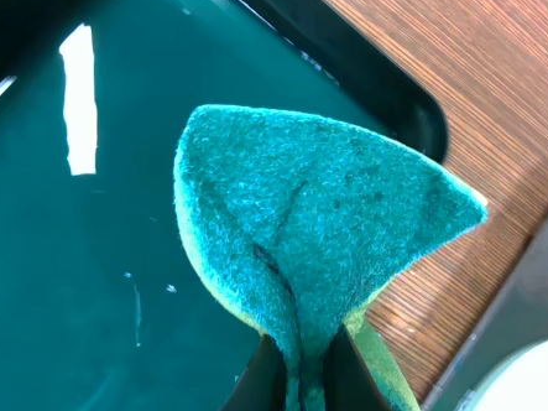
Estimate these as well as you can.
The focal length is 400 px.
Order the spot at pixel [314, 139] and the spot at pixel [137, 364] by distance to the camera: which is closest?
The spot at pixel [314, 139], it seems.
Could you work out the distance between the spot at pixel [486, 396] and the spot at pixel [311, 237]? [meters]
About 0.199 m.
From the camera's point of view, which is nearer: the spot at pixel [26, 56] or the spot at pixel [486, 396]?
The spot at pixel [26, 56] is closer.
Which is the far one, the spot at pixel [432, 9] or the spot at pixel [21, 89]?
That would be the spot at pixel [432, 9].
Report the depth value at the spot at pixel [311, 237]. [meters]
0.092 m, roughly.
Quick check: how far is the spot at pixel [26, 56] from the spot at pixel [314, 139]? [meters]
Somewhere around 0.157 m.
